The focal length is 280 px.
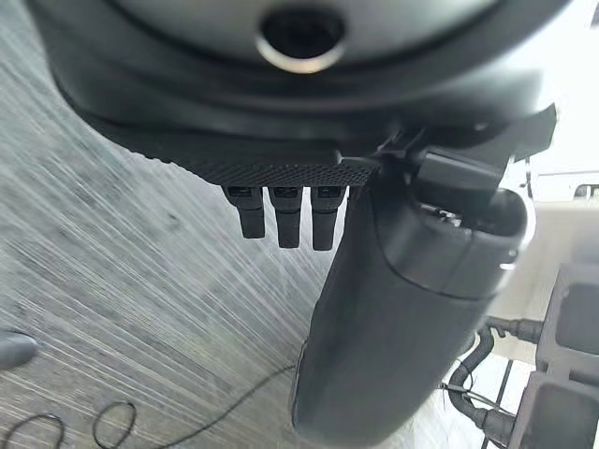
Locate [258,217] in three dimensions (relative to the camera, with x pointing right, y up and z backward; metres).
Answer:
(-0.031, 0.011, -0.161)

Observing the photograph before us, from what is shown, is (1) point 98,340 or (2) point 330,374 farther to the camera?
(1) point 98,340

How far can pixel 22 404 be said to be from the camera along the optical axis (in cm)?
44.9

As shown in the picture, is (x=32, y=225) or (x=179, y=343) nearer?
(x=32, y=225)

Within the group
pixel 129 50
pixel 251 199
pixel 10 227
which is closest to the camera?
pixel 129 50

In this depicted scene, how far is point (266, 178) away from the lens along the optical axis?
3.56 inches

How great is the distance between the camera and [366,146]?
0.192 feet

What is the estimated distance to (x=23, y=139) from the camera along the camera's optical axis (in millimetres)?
421

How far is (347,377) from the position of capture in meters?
0.07

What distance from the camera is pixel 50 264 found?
459 mm

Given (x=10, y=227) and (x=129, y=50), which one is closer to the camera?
(x=129, y=50)

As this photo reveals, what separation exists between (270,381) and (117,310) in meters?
0.44

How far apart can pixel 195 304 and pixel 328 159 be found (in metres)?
0.64

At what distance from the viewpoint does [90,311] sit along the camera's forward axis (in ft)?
1.65

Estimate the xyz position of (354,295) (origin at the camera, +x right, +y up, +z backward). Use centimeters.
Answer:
(0.9, -1.3, -6.2)

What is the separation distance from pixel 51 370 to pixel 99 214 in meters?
0.28

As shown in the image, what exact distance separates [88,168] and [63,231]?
112mm

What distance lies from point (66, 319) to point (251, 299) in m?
0.36

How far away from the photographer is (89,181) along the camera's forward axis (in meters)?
0.48

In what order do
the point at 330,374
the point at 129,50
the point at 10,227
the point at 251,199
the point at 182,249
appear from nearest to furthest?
the point at 129,50 → the point at 330,374 → the point at 251,199 → the point at 10,227 → the point at 182,249

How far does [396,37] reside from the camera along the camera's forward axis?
0.139 ft

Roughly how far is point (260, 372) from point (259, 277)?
26.1cm

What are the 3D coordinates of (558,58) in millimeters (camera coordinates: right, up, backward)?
(39, 28, -44)
